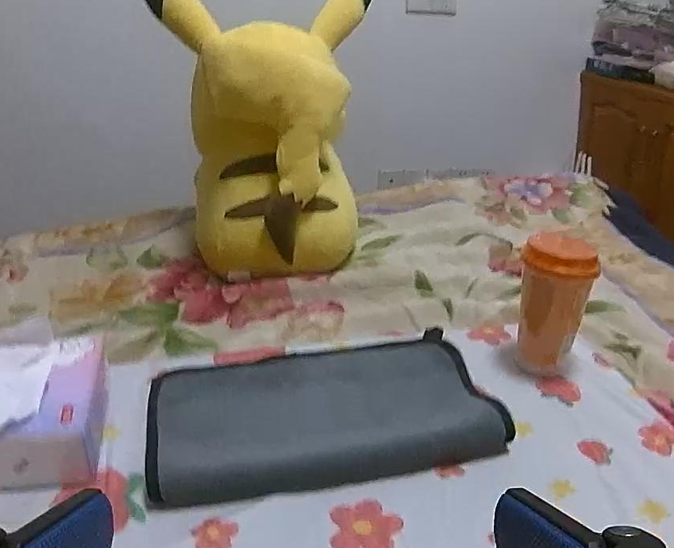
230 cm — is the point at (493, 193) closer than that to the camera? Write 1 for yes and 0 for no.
1
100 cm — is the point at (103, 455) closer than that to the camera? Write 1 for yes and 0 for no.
1
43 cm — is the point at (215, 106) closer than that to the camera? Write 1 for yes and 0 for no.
0
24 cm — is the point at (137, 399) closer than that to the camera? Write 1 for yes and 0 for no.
0
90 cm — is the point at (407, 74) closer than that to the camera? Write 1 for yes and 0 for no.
0
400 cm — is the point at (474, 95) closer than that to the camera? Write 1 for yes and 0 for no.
1
